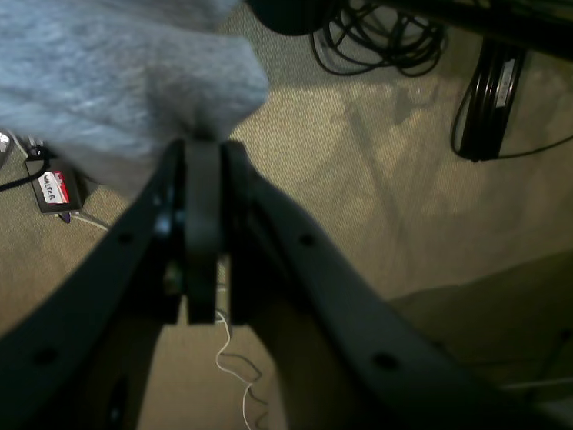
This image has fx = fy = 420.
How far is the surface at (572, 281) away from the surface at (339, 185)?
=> 94.5 centimetres
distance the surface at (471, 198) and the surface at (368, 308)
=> 127.2 centimetres
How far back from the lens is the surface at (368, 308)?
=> 7.0 centimetres
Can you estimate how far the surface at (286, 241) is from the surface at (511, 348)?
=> 184.6 centimetres
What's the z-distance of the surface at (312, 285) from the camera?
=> 7.3 centimetres
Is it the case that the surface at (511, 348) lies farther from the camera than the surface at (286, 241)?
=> Yes
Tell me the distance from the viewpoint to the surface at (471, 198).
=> 124.8 centimetres
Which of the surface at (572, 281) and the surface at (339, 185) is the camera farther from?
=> The surface at (572, 281)
